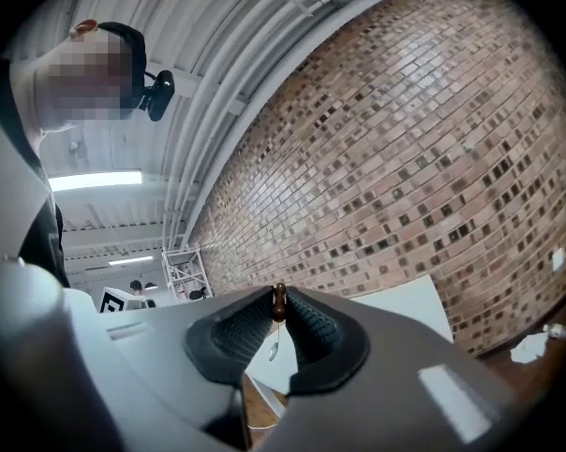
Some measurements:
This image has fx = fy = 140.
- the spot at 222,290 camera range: 1.9m
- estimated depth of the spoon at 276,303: 0.1m
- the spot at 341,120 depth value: 0.7m
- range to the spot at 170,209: 2.1m
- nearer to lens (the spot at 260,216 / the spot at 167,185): The spot at 260,216
